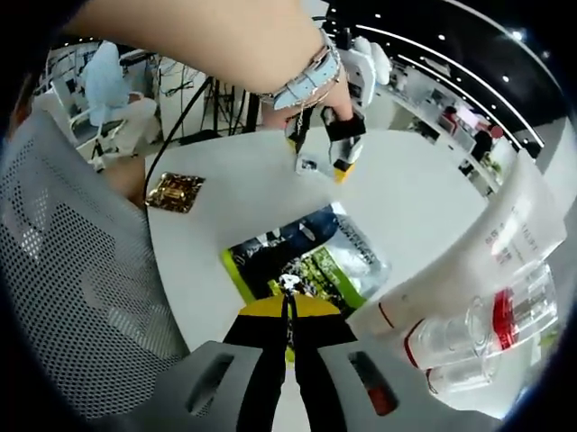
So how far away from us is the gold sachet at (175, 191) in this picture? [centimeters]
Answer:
20.3 cm or so.
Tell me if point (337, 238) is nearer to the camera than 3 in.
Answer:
No
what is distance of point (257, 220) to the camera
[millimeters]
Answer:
Point (257, 220) sits about 207 mm away.
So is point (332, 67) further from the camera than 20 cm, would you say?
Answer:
No
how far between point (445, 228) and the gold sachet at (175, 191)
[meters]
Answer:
Best guess: 0.471 m.
